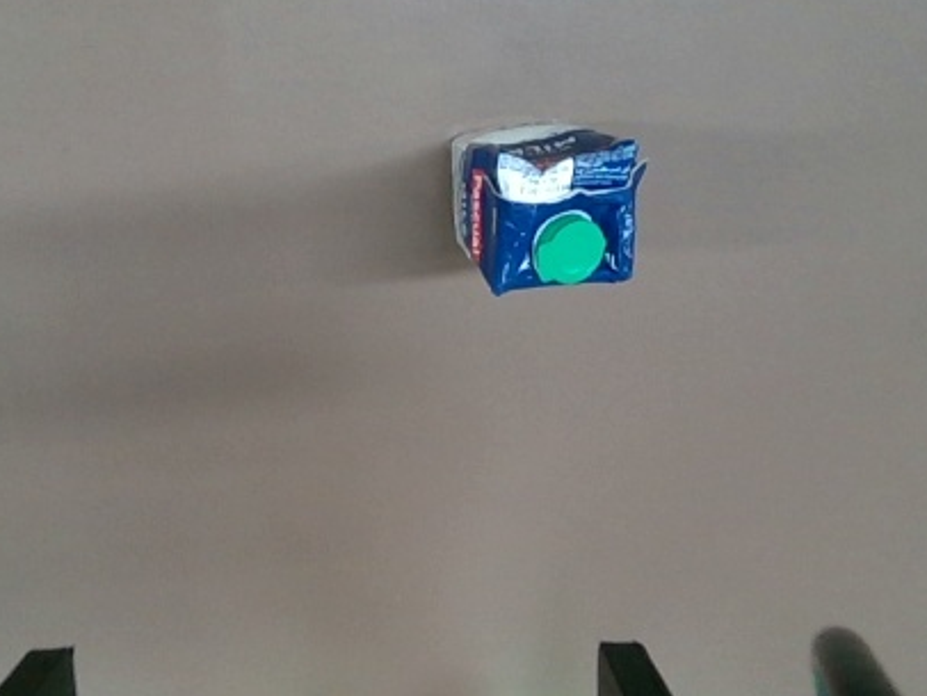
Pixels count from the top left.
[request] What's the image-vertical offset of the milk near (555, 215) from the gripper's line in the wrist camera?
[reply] 86 mm up relative to the gripper axis.
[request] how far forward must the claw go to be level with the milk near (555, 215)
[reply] 242 mm ahead.
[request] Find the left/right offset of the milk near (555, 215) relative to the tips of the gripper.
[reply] Something like 84 mm to the right.
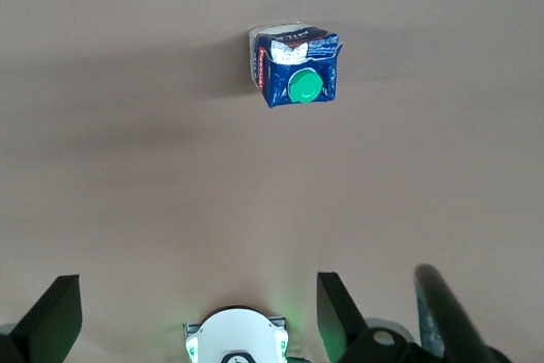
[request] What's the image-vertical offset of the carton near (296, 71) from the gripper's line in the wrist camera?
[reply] 93 mm up relative to the gripper axis.
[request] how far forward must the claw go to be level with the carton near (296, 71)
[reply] 226 mm ahead.
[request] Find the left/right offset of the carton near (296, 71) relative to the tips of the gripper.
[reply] Something like 80 mm to the right.
